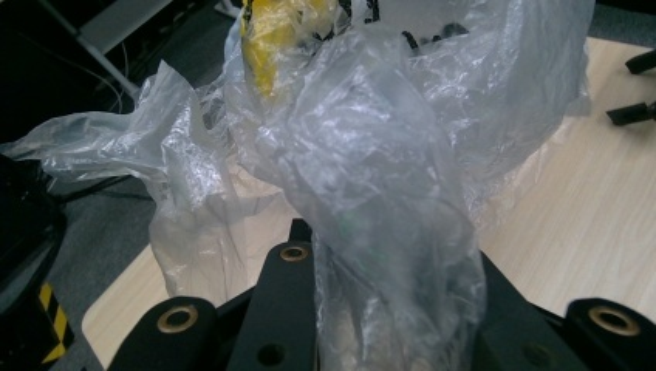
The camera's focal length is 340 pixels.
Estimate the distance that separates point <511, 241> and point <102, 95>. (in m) 2.151 m.
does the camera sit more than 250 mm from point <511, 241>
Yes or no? Yes.
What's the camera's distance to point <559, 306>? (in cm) 35.5 cm.
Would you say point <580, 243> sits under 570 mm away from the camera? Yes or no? Yes.
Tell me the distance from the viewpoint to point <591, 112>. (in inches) 18.0 in.
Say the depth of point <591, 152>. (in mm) 428 mm.
